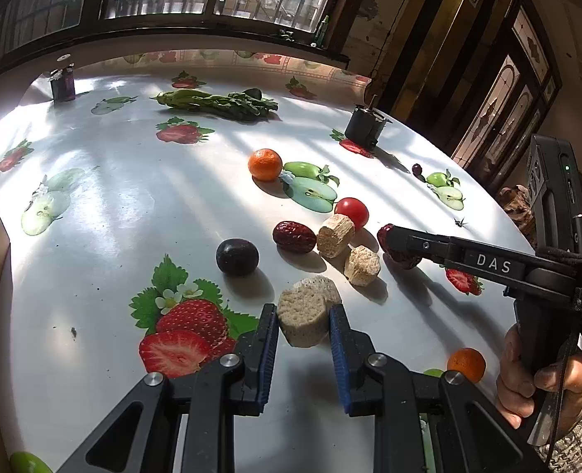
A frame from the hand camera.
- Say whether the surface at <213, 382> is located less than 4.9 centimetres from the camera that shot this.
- no
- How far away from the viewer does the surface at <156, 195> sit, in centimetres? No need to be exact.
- 20 centimetres
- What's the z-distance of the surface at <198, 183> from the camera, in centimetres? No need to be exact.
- 22 centimetres
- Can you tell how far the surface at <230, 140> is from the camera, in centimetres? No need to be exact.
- 29 centimetres
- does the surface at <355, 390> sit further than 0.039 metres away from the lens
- yes
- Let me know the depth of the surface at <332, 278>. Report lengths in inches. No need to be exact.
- 7 inches
